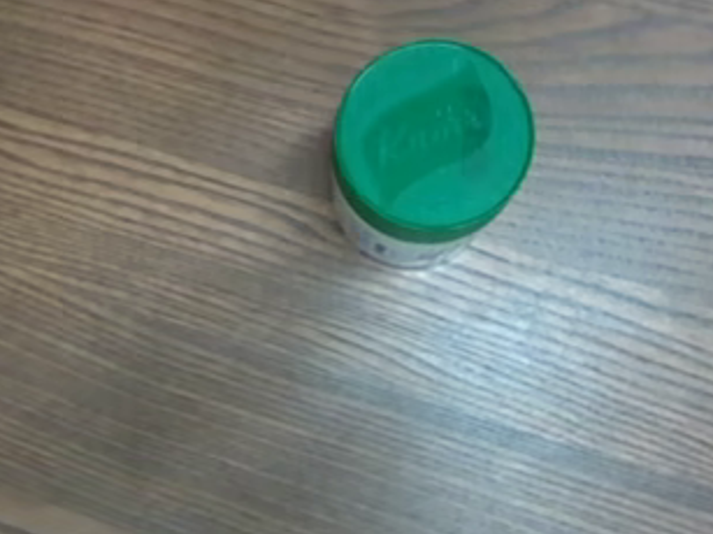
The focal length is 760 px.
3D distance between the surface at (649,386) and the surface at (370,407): 11.6 centimetres.
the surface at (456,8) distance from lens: 34.6 centimetres.
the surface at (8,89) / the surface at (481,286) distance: 23.2 centimetres.
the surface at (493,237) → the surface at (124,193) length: 16.3 centimetres.
